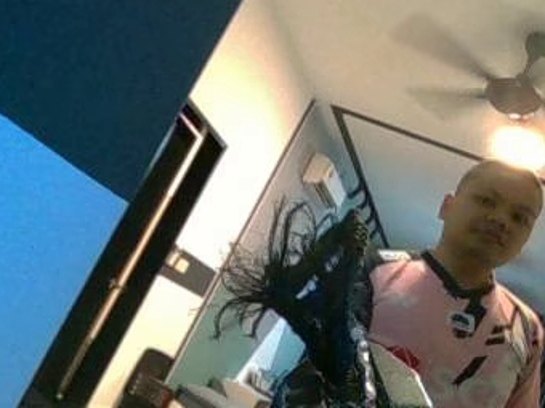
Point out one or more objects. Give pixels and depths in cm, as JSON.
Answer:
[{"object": "person", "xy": [481, 335], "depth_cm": 120.9}]

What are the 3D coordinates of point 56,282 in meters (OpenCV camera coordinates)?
(-0.111, 0.040, 0.326)

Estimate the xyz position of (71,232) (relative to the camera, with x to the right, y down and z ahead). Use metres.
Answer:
(-0.103, 0.015, 0.325)

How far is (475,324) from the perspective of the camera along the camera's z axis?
3.973 ft

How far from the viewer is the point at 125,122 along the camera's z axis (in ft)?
1.115

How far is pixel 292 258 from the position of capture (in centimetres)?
10.6

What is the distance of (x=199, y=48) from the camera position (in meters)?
0.378

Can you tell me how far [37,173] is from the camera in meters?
0.290

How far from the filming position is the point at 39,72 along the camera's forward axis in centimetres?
27.5

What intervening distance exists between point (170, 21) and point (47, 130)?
0.098m

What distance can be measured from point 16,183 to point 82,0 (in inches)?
3.36

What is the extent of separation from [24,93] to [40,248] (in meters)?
0.077

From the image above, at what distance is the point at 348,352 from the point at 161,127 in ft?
0.961

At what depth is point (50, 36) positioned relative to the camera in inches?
10.84

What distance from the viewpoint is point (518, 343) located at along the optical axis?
123.2 cm
